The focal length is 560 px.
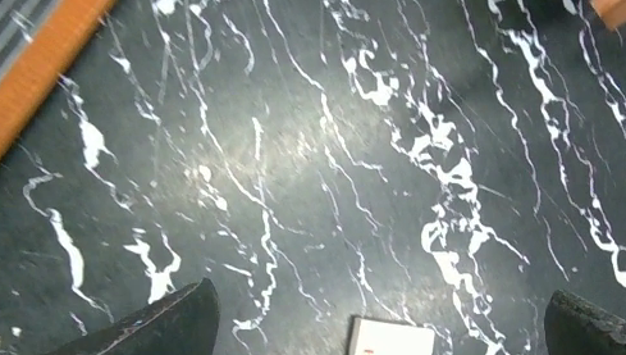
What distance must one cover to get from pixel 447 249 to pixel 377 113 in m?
0.111

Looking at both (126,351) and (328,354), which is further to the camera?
(328,354)

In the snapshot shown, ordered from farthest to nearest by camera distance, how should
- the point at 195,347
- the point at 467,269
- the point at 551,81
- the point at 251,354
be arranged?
1. the point at 551,81
2. the point at 467,269
3. the point at 251,354
4. the point at 195,347

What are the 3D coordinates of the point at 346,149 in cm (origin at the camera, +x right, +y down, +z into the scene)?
(2.4, -1.9, 39.0)

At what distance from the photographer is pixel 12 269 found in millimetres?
346

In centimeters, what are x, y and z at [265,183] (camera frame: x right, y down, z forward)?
(-3.0, 0.5, 37.8)

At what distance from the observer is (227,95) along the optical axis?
379 millimetres

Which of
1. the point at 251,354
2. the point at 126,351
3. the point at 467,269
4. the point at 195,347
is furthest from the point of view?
the point at 467,269

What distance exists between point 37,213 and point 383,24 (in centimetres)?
25.7

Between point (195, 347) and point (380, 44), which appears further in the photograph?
point (380, 44)

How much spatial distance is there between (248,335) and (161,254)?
2.99 inches

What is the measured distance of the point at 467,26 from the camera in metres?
0.418

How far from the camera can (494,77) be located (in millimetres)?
418

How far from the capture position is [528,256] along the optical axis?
0.409 meters

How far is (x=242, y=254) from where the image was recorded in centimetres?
37.0

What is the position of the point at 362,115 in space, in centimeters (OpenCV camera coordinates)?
(3.6, -4.3, 39.5)

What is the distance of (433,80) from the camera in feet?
1.338

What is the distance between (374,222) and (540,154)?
147mm

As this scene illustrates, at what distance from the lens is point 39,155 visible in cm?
35.4

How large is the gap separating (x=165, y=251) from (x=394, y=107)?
184 mm

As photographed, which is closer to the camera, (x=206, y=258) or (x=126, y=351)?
(x=126, y=351)

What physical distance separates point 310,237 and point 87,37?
0.185 meters

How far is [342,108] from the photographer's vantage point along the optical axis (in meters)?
0.393
